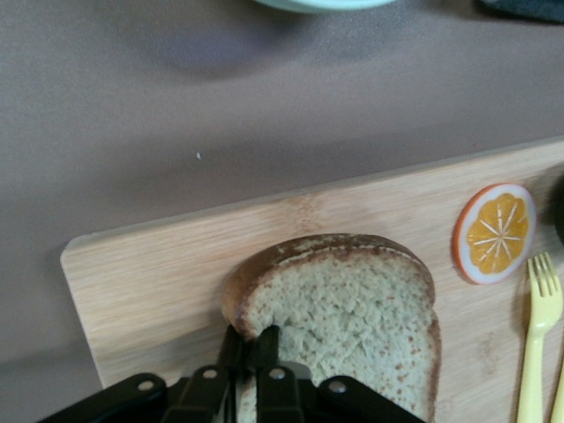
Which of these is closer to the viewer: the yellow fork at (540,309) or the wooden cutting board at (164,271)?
The wooden cutting board.
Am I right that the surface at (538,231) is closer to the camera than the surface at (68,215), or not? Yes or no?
No.
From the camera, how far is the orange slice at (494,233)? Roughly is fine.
20 centimetres.
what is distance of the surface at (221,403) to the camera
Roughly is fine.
11 centimetres.
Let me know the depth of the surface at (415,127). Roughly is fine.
19 centimetres.
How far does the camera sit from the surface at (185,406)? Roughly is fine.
10 centimetres.
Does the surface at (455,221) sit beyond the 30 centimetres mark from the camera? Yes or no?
No.
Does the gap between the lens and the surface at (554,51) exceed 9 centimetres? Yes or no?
Yes.
